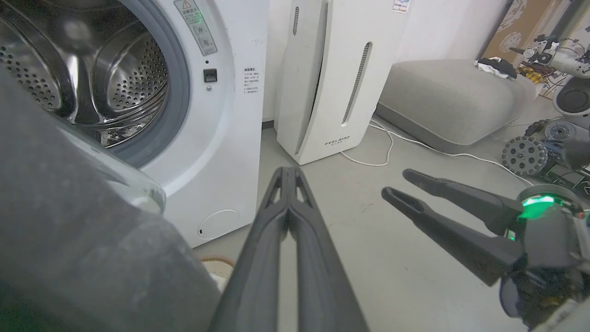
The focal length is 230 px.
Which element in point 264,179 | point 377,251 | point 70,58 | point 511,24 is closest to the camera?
point 70,58

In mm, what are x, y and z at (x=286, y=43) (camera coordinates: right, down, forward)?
(-22, -477, 913)

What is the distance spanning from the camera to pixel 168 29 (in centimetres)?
30.6

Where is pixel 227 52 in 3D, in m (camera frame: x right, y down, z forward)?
(-0.107, -0.176, 0.367)

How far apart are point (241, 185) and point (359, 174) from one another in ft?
1.987

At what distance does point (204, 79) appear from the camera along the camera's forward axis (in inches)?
14.68

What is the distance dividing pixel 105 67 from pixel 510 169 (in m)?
1.667

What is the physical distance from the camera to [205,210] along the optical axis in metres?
0.541

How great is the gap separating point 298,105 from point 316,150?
192 mm

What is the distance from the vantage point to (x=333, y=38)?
0.632 meters

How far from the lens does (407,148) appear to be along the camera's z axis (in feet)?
3.840

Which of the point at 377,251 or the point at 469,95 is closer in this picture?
the point at 377,251

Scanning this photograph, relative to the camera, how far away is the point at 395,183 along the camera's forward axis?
94.7cm

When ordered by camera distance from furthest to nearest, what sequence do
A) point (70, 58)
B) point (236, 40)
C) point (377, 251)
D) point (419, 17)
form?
point (419, 17) > point (377, 251) > point (70, 58) > point (236, 40)

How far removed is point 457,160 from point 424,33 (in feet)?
2.339

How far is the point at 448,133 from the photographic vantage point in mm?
1024

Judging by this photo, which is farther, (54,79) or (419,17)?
(419,17)

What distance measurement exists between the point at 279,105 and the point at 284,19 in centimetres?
35.6

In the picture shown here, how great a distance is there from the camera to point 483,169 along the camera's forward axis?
3.502 feet

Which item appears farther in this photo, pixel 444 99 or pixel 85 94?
pixel 444 99

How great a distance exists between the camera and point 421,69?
1.110 metres

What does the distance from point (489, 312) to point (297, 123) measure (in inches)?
33.10

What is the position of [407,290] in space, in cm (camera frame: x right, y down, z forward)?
(32.4, 36.8, 61.7)
